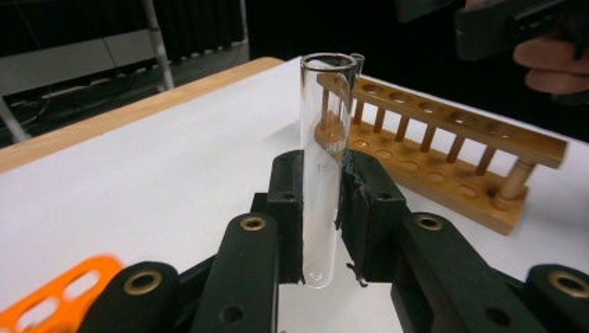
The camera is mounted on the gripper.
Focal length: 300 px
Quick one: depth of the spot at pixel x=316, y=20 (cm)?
About 116.8 cm.

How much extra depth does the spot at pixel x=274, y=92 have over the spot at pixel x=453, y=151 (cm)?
About 17.0 cm.

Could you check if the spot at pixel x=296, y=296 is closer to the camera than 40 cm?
Yep.

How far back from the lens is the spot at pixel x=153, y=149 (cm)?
About 36.5 cm.

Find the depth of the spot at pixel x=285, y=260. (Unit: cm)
About 8.0 cm.

